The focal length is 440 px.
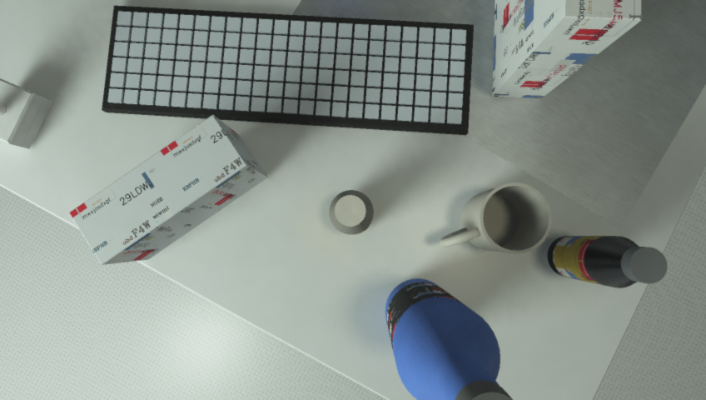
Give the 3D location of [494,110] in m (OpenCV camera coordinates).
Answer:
(0.168, -0.106, 0.519)

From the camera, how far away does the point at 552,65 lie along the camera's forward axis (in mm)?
421

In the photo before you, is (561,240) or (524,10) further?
(561,240)

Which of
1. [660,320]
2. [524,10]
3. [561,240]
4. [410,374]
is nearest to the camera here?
[410,374]

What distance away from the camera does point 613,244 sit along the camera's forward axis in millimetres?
393

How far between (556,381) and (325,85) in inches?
16.85

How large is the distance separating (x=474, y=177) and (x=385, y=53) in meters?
0.179

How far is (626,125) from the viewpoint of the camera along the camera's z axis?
513 millimetres

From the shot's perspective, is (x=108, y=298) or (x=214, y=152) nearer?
(x=214, y=152)

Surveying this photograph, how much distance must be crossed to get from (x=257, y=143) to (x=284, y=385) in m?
1.115

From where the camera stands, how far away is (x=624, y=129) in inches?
20.18

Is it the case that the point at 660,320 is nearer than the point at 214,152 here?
No

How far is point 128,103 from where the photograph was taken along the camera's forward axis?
1.706ft

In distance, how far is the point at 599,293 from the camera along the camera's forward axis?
49.9 centimetres

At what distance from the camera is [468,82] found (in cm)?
50.9

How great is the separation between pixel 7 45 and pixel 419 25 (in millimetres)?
509

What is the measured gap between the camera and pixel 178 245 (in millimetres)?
519

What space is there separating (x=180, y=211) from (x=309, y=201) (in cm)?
14.8

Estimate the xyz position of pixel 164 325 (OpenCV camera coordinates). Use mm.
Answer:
(-620, 412, 1442)

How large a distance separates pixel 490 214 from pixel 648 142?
20.4 cm

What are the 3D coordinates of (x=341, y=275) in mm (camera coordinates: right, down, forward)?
(-13, 88, 510)

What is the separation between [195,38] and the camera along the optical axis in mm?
521

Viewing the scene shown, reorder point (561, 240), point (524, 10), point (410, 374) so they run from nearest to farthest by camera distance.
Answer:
point (410, 374)
point (524, 10)
point (561, 240)
